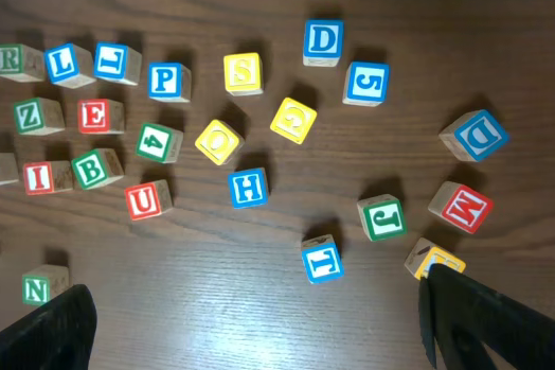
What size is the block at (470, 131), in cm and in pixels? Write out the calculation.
Real span ≈ 3.6 cm
Endpoints: (460, 118), (488, 155)
Span in pixels = sqrt((488 - 460)^2 + (155 - 118)^2) = 46 px
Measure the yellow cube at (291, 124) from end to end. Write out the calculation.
Real span ≈ 3.0 cm
Endpoints: (285, 137), (302, 104)
Span in pixels = sqrt((302 - 285)^2 + (137 - 104)^2) = 37 px
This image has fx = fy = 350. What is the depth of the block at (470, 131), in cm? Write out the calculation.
Depth = focal length * real span / span in pixels = 350 * 3.6 / 46 = 27.4 cm
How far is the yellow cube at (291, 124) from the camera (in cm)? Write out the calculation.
Depth = focal length * real span / span in pixels = 350 * 3.0 / 37 = 28.4 cm
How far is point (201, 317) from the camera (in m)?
0.35
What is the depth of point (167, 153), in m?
0.31
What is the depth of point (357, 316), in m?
0.32
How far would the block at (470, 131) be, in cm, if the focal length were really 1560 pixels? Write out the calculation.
Depth = focal length * real span / span in pixels = 1560 * 3.6 / 46 = 122.1 cm
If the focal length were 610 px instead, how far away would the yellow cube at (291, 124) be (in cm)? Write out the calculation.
Depth = focal length * real span / span in pixels = 610 * 3.0 / 37 = 49.5 cm
